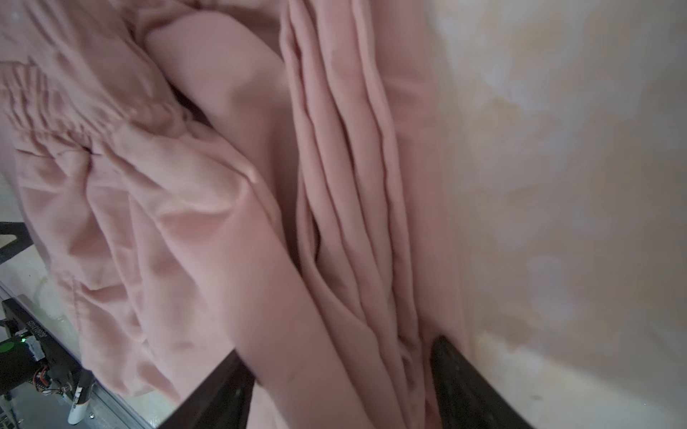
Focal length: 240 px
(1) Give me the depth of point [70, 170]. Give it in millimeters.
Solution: The depth is 112 millimeters.
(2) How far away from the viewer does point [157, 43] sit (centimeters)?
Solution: About 8.5 centimeters.
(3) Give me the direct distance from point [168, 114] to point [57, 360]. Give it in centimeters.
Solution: Roughly 47.2 centimeters.
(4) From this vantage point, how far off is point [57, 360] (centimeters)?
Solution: That's 33.3 centimeters.
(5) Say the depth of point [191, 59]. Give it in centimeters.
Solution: 8.4 centimeters, roughly.
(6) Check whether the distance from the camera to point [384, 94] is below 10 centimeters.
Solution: Yes
